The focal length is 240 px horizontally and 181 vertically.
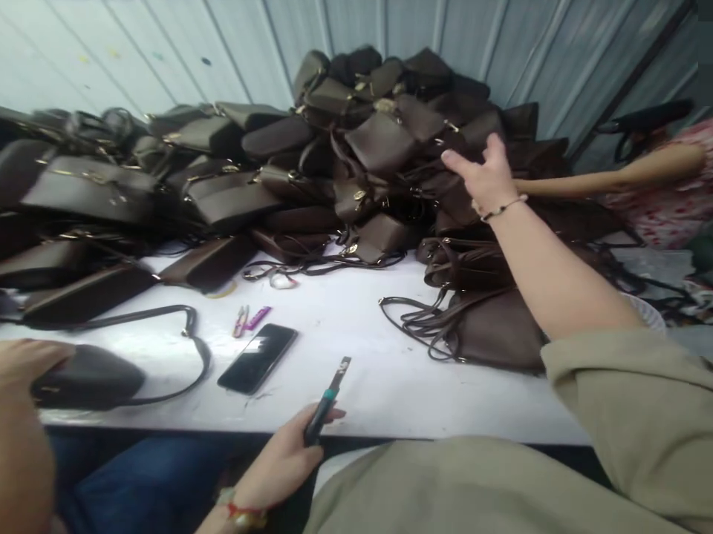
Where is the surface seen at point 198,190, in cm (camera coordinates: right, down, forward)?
(-42.2, -28.1, 72.4)

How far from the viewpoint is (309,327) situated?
1.848 feet

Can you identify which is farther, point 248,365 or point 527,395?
point 248,365

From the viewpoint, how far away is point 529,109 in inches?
31.33

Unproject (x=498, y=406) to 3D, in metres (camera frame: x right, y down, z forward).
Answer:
(0.235, 0.309, 0.358)

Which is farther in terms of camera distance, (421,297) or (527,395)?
(421,297)

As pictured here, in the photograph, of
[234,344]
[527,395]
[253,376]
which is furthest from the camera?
[234,344]

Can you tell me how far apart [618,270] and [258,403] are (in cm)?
87.5

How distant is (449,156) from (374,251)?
39.7 centimetres

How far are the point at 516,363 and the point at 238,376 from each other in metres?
0.523

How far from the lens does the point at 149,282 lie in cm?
69.7

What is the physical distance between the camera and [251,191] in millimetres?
739

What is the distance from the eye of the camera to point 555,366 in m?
0.215

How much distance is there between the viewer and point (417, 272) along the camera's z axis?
2.080 feet

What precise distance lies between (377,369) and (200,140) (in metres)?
0.944

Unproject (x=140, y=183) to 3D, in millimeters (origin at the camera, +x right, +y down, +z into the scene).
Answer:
(-548, -288, 707)

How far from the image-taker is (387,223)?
614 mm

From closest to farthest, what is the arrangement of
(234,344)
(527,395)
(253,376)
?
(527,395) < (253,376) < (234,344)

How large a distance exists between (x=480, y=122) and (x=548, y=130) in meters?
0.858

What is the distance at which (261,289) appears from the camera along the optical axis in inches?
26.03

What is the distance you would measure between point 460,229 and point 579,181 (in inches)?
13.50

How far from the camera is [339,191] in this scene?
717 mm
